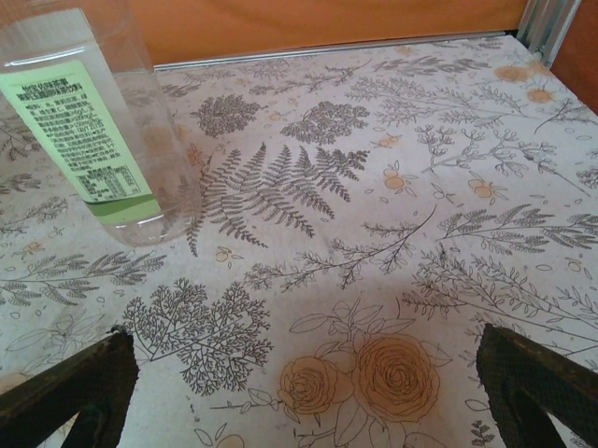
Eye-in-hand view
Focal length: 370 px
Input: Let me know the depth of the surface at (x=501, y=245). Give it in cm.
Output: 21.2 centimeters.
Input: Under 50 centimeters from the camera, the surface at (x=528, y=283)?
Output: Yes.
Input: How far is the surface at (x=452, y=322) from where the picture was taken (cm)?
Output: 18.4 centimeters.
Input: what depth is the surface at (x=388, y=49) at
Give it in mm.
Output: 374 millimeters.
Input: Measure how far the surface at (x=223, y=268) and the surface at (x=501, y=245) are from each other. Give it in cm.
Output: 16.3 centimeters.
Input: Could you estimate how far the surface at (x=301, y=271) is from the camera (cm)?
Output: 20.9 centimeters.
